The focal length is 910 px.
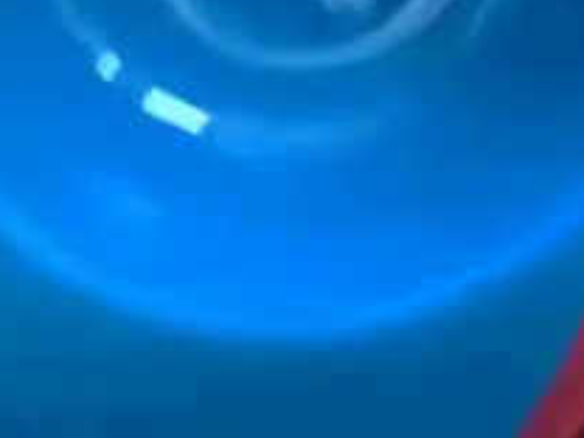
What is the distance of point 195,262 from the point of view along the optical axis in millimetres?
64

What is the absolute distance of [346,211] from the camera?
0.065 metres

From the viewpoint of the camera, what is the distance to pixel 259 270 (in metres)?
0.063

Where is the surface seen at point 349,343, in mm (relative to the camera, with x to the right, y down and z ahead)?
(4, 8, 59)

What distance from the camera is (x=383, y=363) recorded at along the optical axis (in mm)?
59

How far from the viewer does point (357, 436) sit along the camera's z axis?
6.3cm

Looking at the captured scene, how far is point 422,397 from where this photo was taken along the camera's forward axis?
0.060m

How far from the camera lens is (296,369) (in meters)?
0.061

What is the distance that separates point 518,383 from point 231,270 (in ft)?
0.066

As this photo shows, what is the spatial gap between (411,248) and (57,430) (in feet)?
0.099

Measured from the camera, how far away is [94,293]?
6.2 centimetres

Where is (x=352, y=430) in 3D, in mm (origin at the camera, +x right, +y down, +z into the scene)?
(4, 14, 63)

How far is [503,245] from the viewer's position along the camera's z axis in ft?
0.187

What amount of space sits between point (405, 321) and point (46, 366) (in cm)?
2.6

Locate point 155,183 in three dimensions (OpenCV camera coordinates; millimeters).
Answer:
(-10, -3, 68)
